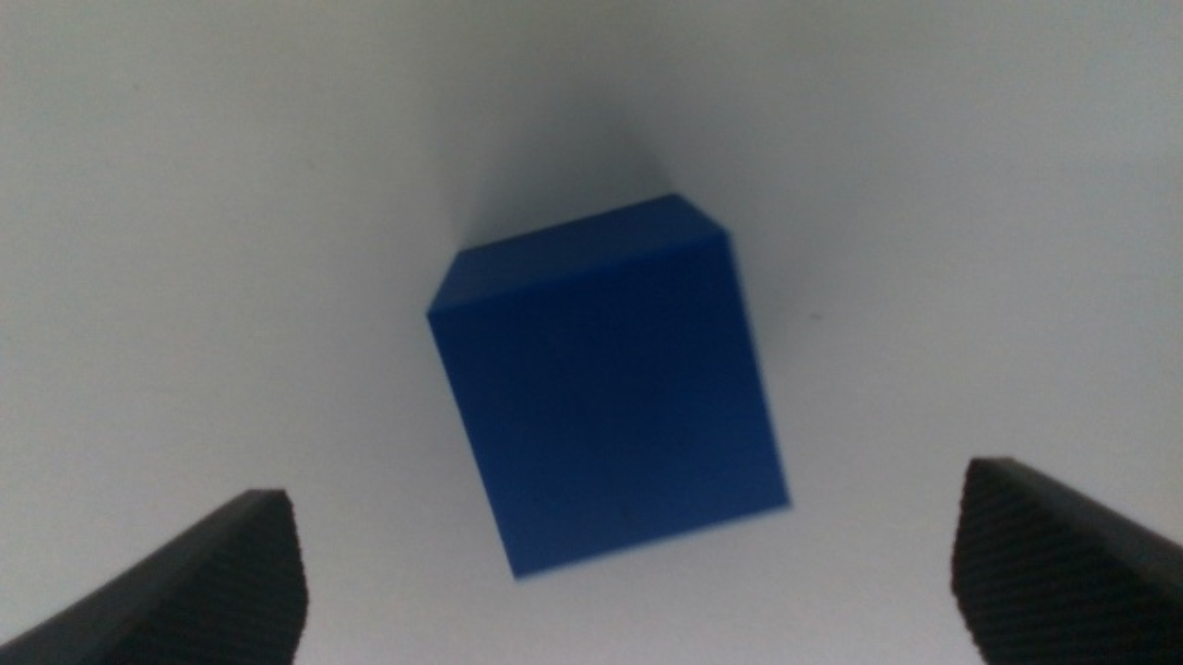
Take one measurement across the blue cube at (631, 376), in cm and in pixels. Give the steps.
Actual span: about 4.9 cm
Edges: (462, 420), (752, 345)
Span in pixels = sqrt((752 - 462)^2 + (420 - 345)^2) = 300 px
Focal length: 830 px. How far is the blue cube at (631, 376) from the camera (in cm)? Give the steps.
Distance from the camera = focal length * actual span / span in pixels = 830 * 4.9 / 300 = 13.6 cm
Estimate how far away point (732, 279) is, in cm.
13.7
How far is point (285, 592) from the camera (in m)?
0.12
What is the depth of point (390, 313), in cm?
18.3
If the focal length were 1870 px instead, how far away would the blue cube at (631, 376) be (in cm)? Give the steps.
Distance from the camera = focal length * actual span / span in pixels = 1870 * 4.9 / 300 = 30.5 cm
